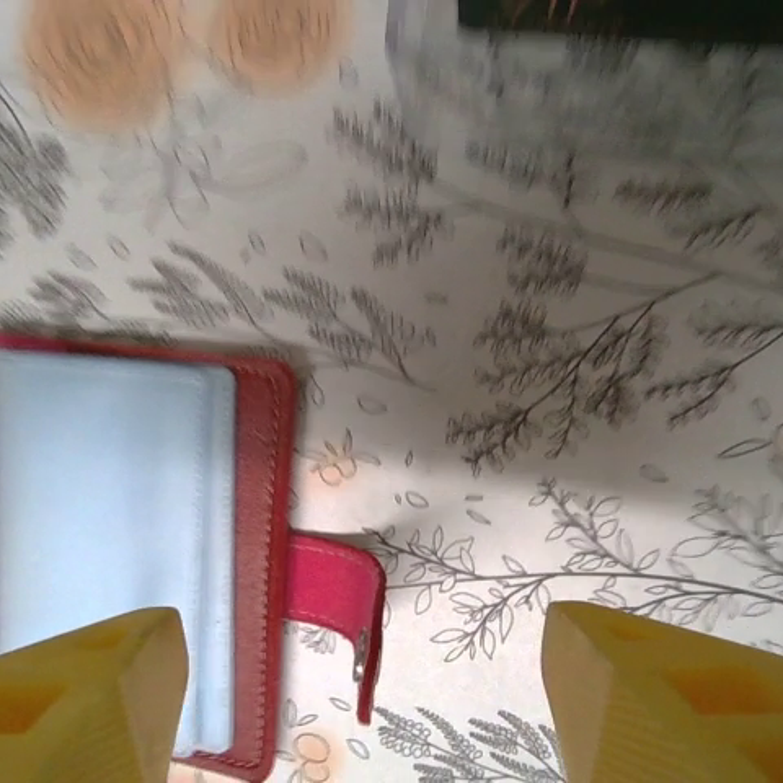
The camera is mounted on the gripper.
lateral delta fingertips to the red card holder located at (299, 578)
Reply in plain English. My estimate is 1.5 cm to the left.
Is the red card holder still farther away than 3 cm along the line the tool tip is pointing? Yes
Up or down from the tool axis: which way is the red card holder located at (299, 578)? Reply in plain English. Move the gripper down.
